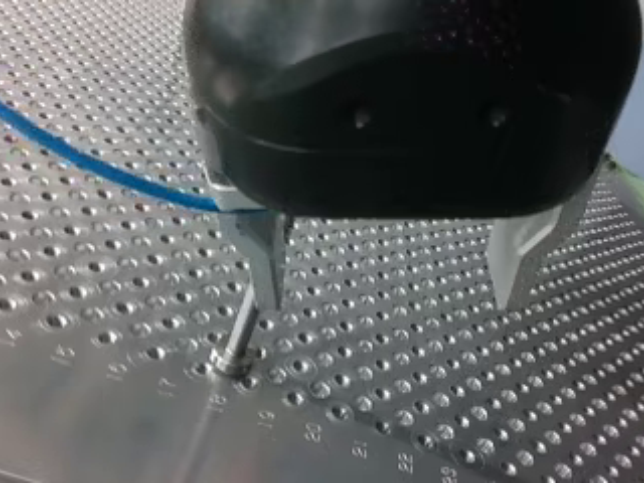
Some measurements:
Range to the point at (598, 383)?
35.0 centimetres
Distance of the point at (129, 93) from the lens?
45.0 centimetres
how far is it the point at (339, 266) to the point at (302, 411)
11.9 centimetres
